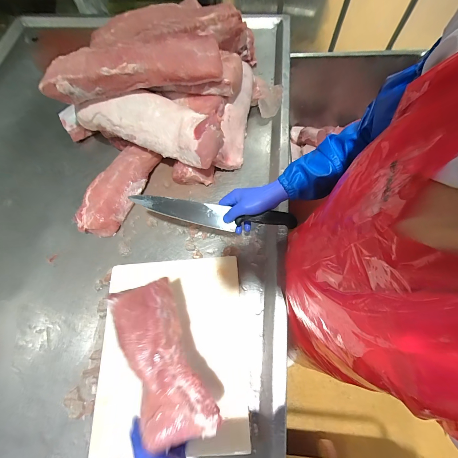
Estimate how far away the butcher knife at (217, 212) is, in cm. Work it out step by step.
Edges: (134, 203), (297, 224)
Real span parallel to the image plane ≈ 35.9 cm
Apparent span = √((297 − 134)² + (224 − 203)²) = 164 px
Focal length ≈ 230 px
Distance from the camera = focal length × real span / apparent span = 230 × 35.9 / 164 = 50.3 cm
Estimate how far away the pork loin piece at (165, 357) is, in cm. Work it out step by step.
Edges: (136, 287), (169, 455)
Real span parallel to the image plane ≈ 27.1 cm
Apparent span = √((169 − 136)² + (455 − 287)²) = 171 px
Distance from the camera = focal length × real span / apparent span = 230 × 27.1 / 171 = 36.5 cm
